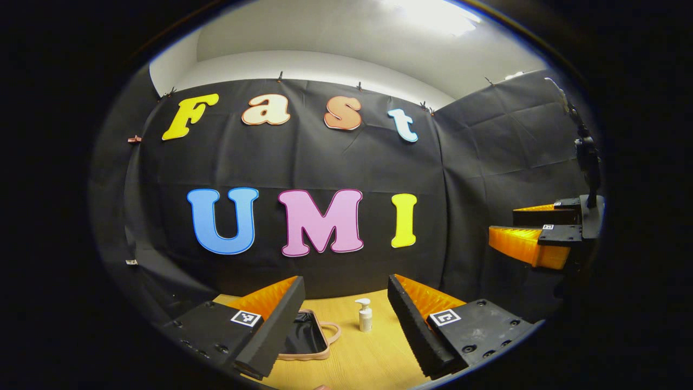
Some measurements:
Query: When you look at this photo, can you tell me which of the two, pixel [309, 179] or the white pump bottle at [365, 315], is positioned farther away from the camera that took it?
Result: pixel [309, 179]
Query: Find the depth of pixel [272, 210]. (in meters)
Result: 0.67 m
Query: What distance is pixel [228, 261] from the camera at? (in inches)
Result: 24 in
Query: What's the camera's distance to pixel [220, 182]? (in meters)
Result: 0.61 m
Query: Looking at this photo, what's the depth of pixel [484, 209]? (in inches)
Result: 31 in
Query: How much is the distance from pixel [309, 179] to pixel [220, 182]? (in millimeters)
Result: 406 mm
